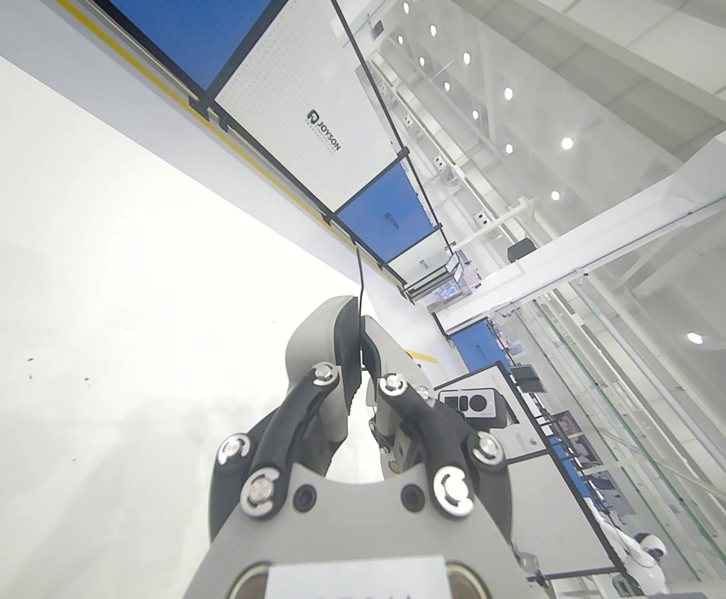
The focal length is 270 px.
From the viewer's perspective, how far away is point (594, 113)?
10.460 feet

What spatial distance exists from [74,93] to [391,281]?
129.21 inches

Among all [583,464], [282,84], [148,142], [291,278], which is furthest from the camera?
[583,464]

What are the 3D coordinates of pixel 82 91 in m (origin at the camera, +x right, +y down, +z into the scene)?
(-1.164, -0.951, 1.017)

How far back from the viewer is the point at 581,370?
189.19 inches

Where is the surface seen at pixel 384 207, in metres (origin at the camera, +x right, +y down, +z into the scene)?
(0.273, -1.200, 2.777)

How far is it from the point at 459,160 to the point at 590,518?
258.38 inches

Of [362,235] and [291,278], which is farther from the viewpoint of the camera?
[362,235]

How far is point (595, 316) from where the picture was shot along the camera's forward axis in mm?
4240

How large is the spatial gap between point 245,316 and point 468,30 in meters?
6.647

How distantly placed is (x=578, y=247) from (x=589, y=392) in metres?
3.073

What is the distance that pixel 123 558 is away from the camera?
0.469 feet

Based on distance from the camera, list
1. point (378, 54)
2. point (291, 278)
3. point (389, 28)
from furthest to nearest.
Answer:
point (378, 54), point (389, 28), point (291, 278)

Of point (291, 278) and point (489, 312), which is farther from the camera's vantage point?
point (489, 312)

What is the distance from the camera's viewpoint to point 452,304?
437.5cm

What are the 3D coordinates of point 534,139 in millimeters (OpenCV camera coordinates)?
(2934, -2986, 4224)

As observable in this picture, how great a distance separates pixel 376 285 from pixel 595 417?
16.194 feet

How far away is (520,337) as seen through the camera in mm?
5411

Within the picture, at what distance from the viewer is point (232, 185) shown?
1.559 meters

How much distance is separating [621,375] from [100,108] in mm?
6818

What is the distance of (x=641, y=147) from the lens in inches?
113.65

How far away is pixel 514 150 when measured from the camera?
4738mm

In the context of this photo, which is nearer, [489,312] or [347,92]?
[347,92]
